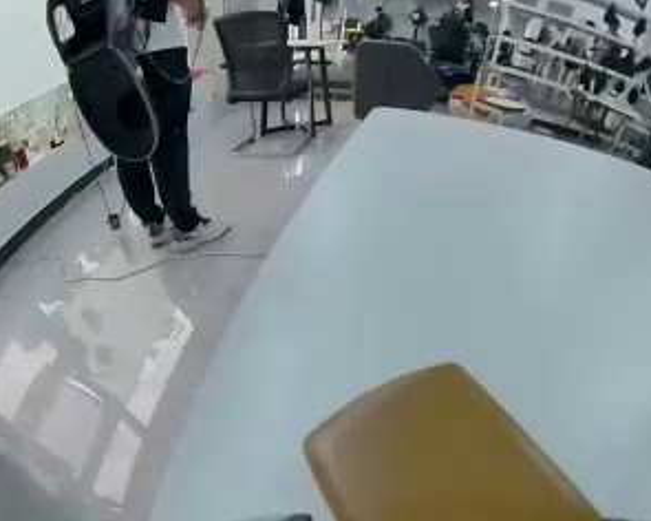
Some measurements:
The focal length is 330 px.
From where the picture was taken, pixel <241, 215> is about 84 inches away.
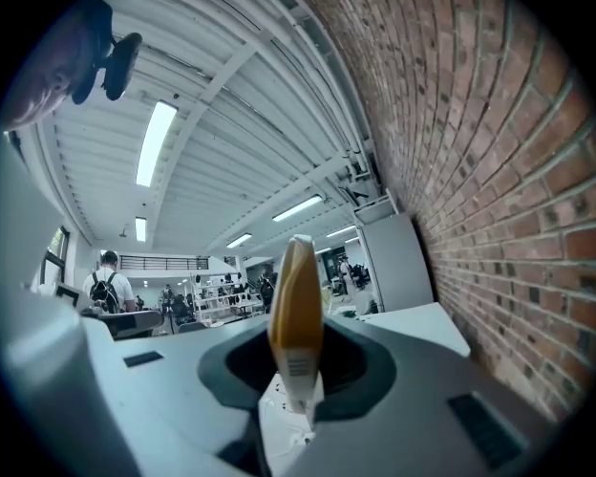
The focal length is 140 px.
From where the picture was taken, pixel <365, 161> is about 73 inches away.
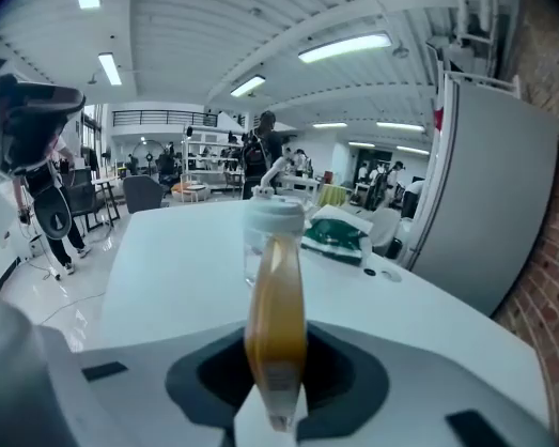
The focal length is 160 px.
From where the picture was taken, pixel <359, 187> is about 195 inches away.
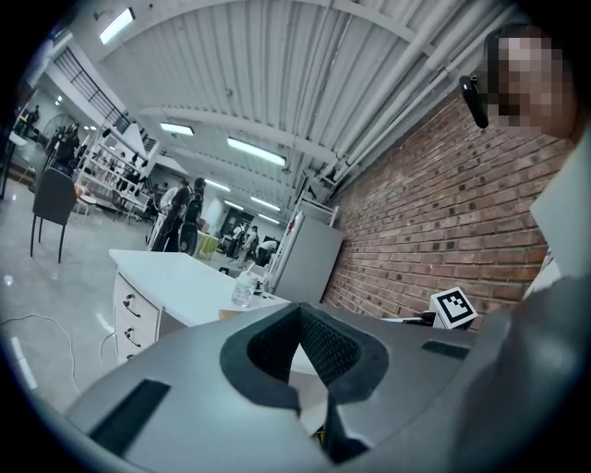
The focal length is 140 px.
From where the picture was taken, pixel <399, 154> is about 42 inches away.
